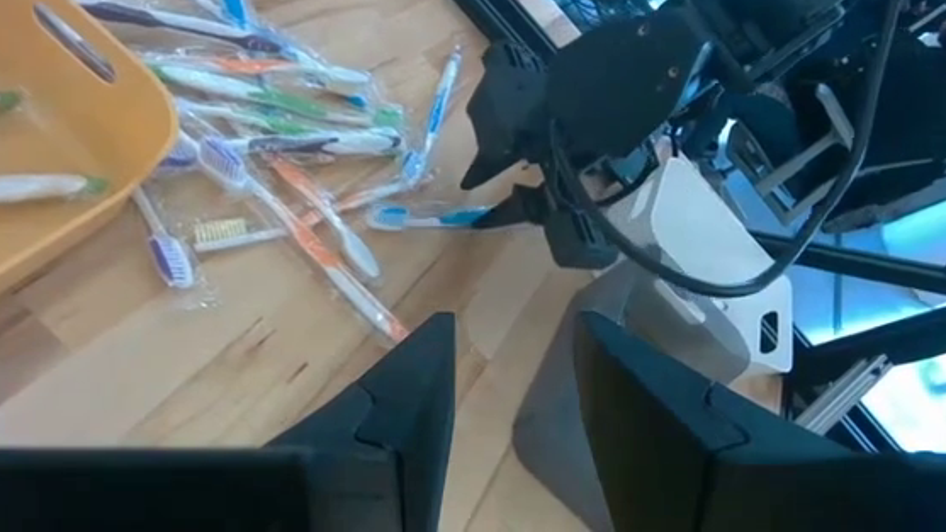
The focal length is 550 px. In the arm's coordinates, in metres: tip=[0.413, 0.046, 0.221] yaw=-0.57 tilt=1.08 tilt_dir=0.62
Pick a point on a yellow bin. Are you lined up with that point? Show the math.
Yellow bin: at (12, 36)
Where the gripper would land if lowered vertically: (226, 496)
Offset right in the picture ≈ -0.156 m
Offset up in the picture ≈ 0.177 m
Picture right, in the arm's axes = (cos(yaw), sin(yaw)) = (cos(-0.57), sin(-0.57)) = (0.842, -0.540)
Picture up, in the arm's axes = (-sin(yaw), cos(yaw)) = (0.540, 0.842)
Move = offset right · picture right + offset up · picture up = -0.156 · (0.842, -0.540) + 0.177 · (0.540, 0.842) = (-0.036, 0.233) m
Target = tip + move = (0.413, 0.046) + (-0.036, 0.233) = (0.377, 0.279) m
Distance to move = √((-0.036)² + 0.233²) = 0.236 m
Lined up (within 0.02 m)? 0.236 ≥ 0.02, so no
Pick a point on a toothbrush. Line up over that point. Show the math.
Toothbrush: at (167, 245)
Where the gripper would land if lowered vertically: (226, 496)
Offset right in the picture ≈ -0.063 m
Offset up in the picture ≈ 0.118 m
Picture right, in the arm's axes = (cos(yaw), sin(yaw)) = (cos(-0.57), sin(-0.57)) = (0.842, -0.540)
Picture up, in the arm's axes = (-sin(yaw), cos(yaw)) = (0.540, 0.842)
Move = offset right · picture right + offset up · picture up = -0.063 · (0.842, -0.540) + 0.118 · (0.540, 0.842) = (0.011, 0.133) m
Target = tip + move = (0.413, 0.046) + (0.011, 0.133) = (0.424, 0.179) m
Distance to move = √(0.011² + 0.133²) = 0.133 m
Lined up already (within 0.02 m)? 0.133 ≥ 0.02, so no
